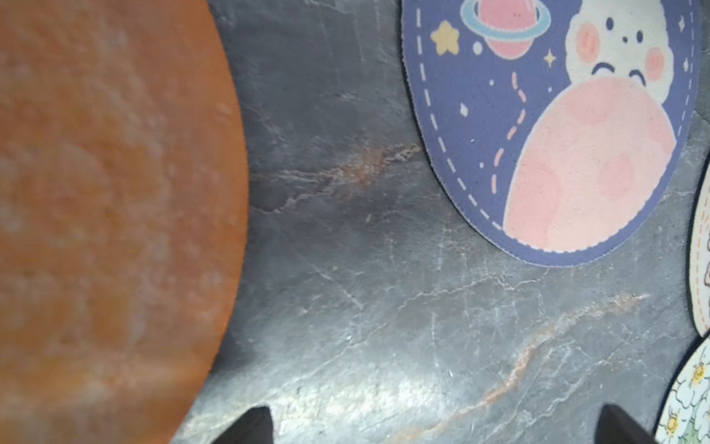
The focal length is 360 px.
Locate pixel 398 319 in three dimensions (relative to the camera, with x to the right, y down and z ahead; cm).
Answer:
(1.7, 3.4, 13.3)

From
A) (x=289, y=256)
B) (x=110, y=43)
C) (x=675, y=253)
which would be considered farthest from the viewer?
(x=675, y=253)

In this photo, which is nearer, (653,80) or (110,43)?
(110,43)

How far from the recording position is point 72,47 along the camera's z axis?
0.301 feet

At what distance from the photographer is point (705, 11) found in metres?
0.17

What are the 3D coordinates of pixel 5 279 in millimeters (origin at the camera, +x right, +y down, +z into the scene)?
(-73, 12, 94)

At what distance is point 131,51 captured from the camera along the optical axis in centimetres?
9.5

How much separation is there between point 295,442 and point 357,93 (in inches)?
4.30

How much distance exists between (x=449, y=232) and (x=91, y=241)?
10.3 centimetres

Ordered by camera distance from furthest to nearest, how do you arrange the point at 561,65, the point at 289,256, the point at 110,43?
the point at 561,65 → the point at 289,256 → the point at 110,43

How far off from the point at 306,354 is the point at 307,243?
0.04 meters

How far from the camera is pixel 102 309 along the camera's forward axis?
0.10 m

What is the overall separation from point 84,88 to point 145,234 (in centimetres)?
3.2

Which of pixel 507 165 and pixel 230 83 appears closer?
pixel 230 83

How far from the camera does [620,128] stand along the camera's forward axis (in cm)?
15.4

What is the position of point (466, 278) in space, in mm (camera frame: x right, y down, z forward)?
(45, 21, 140)

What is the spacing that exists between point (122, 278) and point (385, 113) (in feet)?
0.27

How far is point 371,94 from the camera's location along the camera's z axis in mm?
118

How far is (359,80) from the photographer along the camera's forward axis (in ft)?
0.38

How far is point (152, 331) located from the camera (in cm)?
10.4

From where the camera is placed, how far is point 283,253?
11.7 cm

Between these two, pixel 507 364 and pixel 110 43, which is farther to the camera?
pixel 507 364

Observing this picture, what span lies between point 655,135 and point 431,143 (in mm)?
134
